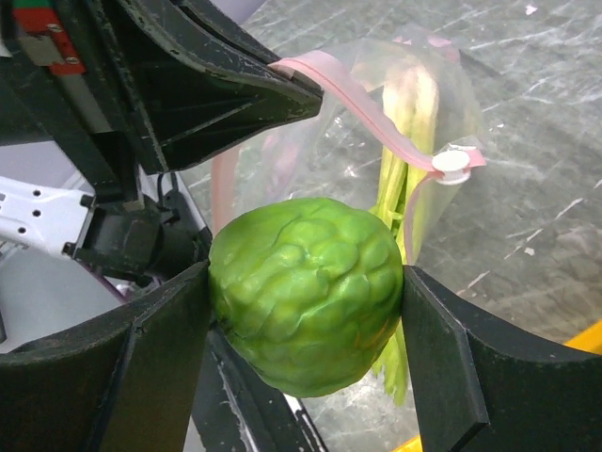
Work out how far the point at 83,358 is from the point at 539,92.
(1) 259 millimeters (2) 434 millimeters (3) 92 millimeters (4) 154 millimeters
2

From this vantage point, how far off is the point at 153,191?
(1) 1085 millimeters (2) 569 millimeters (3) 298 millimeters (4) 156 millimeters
2

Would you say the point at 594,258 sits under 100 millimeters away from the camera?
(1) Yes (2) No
2

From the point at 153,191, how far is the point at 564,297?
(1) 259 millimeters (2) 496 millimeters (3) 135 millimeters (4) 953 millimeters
2

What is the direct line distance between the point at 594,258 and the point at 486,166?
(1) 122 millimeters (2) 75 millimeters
1

